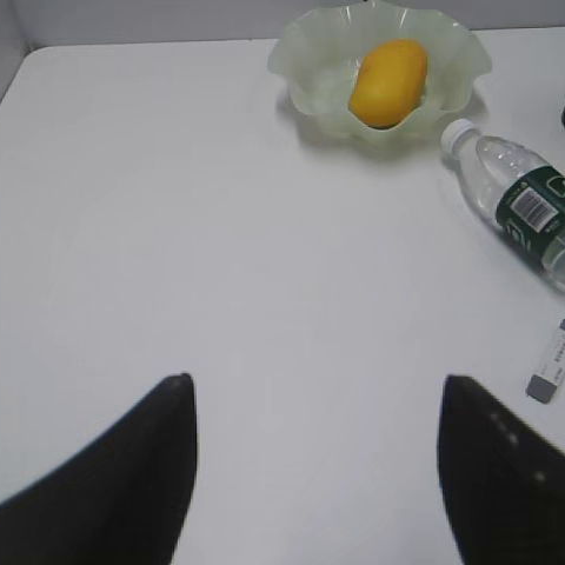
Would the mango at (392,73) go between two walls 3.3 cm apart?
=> No
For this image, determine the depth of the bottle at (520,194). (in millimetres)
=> 435 mm
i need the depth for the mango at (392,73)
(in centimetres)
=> 54.6 cm
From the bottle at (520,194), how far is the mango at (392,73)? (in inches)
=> 7.3 in
